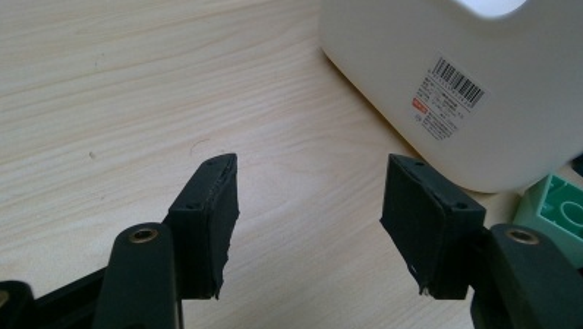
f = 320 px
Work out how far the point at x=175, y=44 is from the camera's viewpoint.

It's 22.8 centimetres away.

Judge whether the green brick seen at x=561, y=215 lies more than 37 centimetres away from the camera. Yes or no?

no

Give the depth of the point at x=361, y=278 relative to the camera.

Close to 14.6 centimetres.

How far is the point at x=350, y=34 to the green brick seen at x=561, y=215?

My estimate is 14.1 centimetres.

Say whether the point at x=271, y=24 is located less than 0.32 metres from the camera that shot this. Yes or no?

yes

